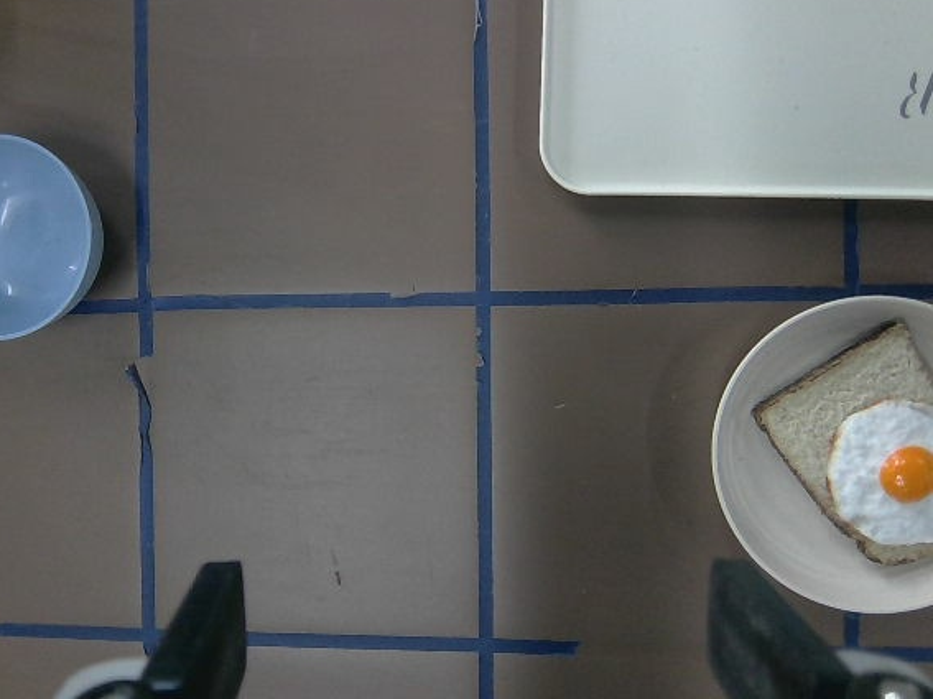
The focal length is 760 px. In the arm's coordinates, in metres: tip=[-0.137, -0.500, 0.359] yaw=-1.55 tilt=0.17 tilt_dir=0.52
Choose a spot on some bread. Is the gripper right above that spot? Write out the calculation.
Bread: at (884, 365)
Spot straight below the gripper: (479, 411)
Gap right in the picture ≈ 0.257 m
Gap up in the picture ≈ 0.028 m
Picture right, in the arm's axes = (cos(yaw), sin(yaw)) = (cos(-1.55), sin(-1.55)) = (0.021, -1.000)
Picture up, in the arm's axes = (-sin(yaw), cos(yaw)) = (1.000, 0.021)
Move = gap right * picture right + gap up * picture up = 0.257 * (0.021, -1.000) + 0.028 * (1.000, 0.021) = (0.033, -0.256) m
New position = tip + move = (-0.137, -0.500) + (0.033, -0.256) = (-0.104, -0.756) m
Length of the move = sqrt(0.033^2 + (-0.256)^2) = 0.258 m
Lined up (within 0.02 m)? 0.258 >= 0.02, so no
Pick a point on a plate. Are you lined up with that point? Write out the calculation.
Plate: at (780, 527)
Spot straight below the gripper: (479, 411)
Gap right in the picture ≈ 0.196 m
Gap up in the picture ≈ -0.078 m
Picture right, in the arm's axes = (cos(yaw), sin(yaw)) = (cos(-1.55), sin(-1.55)) = (0.021, -1.000)
Picture up, in the arm's axes = (-sin(yaw), cos(yaw)) = (1.000, 0.021)
Move = gap right * picture right + gap up * picture up = 0.196 * (0.021, -1.000) + (-0.078) * (1.000, 0.021) = (-0.074, -0.198) m
New position = tip + move = (-0.137, -0.500) + (-0.074, -0.198) = (-0.211, -0.698) m
Length of the move = sqrt((-0.074)^2 + (-0.198)^2) = 0.211 m
Lined up (within 0.02 m)? 0.211 >= 0.02, so no
